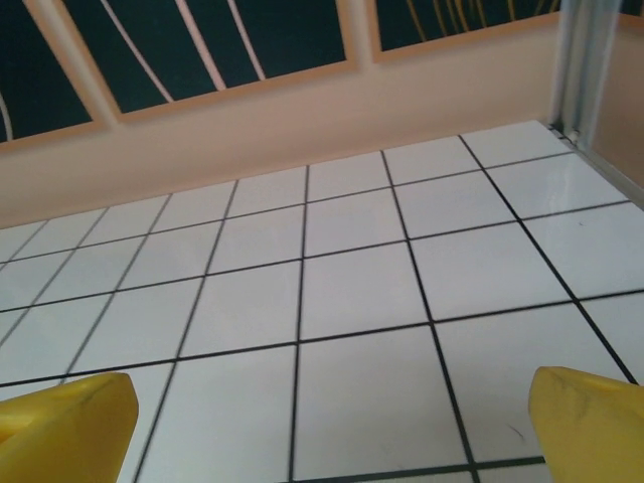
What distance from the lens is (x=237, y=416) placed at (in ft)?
0.865

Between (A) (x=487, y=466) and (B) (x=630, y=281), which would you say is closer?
(A) (x=487, y=466)

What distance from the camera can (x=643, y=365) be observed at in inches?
9.09

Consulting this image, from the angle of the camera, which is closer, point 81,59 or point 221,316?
point 221,316

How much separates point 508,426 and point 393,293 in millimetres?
127

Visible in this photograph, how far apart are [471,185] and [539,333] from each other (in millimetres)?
196

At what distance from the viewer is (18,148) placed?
1.849ft

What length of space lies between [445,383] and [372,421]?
0.051 m

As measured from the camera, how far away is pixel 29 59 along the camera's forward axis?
1.625 ft

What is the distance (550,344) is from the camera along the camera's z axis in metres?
0.255

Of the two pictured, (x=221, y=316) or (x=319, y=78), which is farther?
(x=319, y=78)

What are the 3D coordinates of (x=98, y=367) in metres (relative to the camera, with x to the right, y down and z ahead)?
(-0.186, 0.101, 0.328)

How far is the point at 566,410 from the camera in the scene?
0.079 m

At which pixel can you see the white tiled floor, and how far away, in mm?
(352, 392), 259 mm

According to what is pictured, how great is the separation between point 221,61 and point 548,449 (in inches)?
20.47

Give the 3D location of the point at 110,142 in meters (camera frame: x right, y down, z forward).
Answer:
(-0.296, -0.145, 0.553)

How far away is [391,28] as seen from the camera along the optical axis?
18.54 inches

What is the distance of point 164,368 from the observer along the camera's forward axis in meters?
0.311
